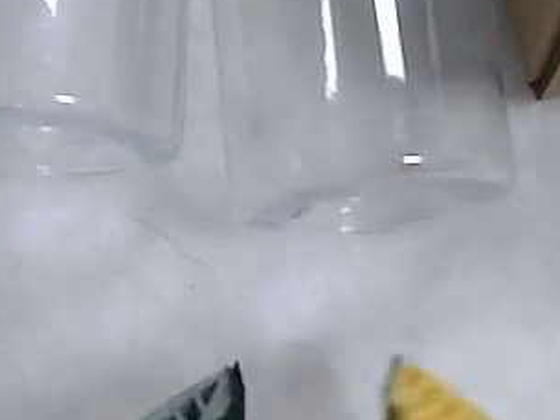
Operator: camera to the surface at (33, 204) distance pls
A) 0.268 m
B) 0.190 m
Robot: B) 0.190 m
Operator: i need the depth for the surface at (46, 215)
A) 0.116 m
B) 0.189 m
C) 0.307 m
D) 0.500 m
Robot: B) 0.189 m
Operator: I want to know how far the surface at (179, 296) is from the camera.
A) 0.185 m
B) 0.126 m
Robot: A) 0.185 m
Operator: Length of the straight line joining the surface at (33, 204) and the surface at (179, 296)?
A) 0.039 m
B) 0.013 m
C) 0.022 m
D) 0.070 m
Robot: A) 0.039 m
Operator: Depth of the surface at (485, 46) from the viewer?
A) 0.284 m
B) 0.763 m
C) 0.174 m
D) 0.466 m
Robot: C) 0.174 m
